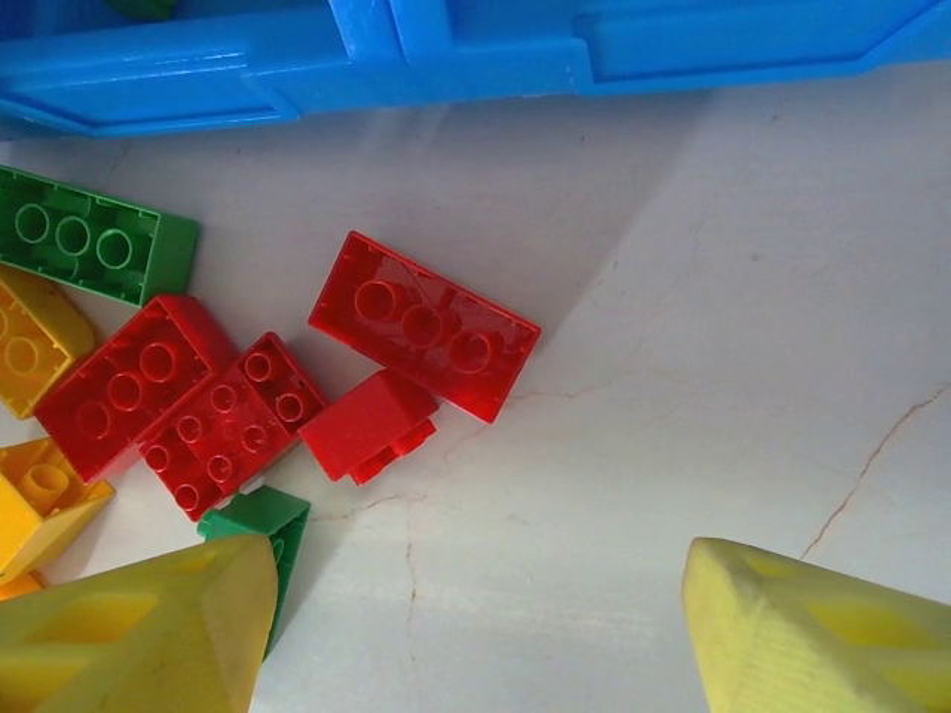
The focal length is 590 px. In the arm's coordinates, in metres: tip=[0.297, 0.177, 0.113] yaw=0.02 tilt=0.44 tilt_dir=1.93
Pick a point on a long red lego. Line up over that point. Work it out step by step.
Long red lego: at (239, 424)
Spot straight below the gripper: (526, 444)
Error right in the image: about -0.091 m
Error up in the image: about 0.006 m
Image right, in the arm's axes = (cos(yaw), sin(yaw)) = (cos(0.02), sin(0.02)) = (1.000, 0.020)
Image up, in the arm's axes = (-sin(yaw), cos(yaw)) = (-0.020, 1.000)
Move = error right * image right + error up * image up = -0.091 * (1.000, 0.020) + 0.006 * (-0.020, 1.000) = (-0.091, 0.004) m
Goal = tip + move = (0.297, 0.177) + (-0.091, 0.004) = (0.206, 0.181) m
Length of the move = sqrt((-0.091)^2 + 0.004^2) = 0.091 m
Lined up before the move (within 0.02 m)? 0.091 >= 0.02, so no
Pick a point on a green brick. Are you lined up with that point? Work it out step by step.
Green brick: at (113, 248)
Spot straight below the gripper: (526, 444)
Error right in the image: about -0.135 m
Error up in the image: about 0.063 m
Image right, in the arm's axes = (cos(yaw), sin(yaw)) = (cos(0.02), sin(0.02)) = (1.000, 0.020)
Image up, in the arm's axes = (-sin(yaw), cos(yaw)) = (-0.020, 1.000)
Move = error right * image right + error up * image up = -0.135 * (1.000, 0.020) + 0.063 * (-0.020, 1.000) = (-0.136, 0.060) m
Goal = tip + move = (0.297, 0.177) + (-0.136, 0.060) = (0.161, 0.237) m
Length of the move = sqrt((-0.136)^2 + 0.060^2) = 0.149 m
Lined up (within 0.02 m)? 0.149 >= 0.02, so no
